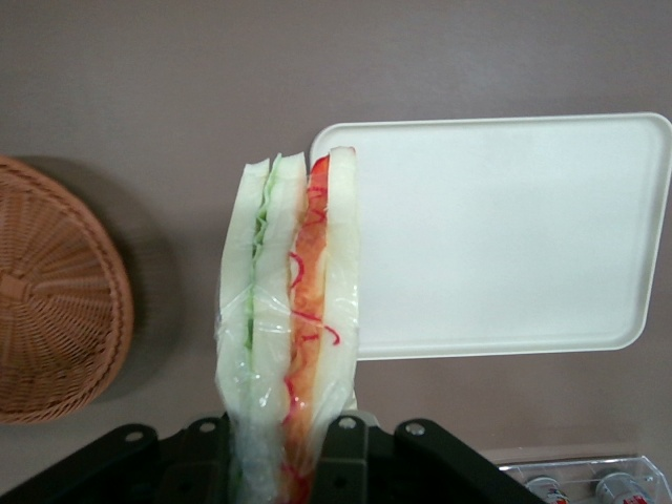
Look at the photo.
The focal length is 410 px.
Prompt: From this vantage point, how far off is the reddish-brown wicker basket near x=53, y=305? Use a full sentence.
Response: The range from the camera to the reddish-brown wicker basket near x=53, y=305 is 45.0 cm.

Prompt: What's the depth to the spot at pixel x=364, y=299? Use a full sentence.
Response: Seen from the camera, the spot at pixel x=364, y=299 lies at a depth of 46.8 cm.

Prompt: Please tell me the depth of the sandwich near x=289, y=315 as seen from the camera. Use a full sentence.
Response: The image puts the sandwich near x=289, y=315 at a depth of 12.9 cm.

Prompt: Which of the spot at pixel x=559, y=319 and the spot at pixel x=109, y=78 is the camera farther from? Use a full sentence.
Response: As for the spot at pixel x=559, y=319 and the spot at pixel x=109, y=78, the farther away is the spot at pixel x=559, y=319.

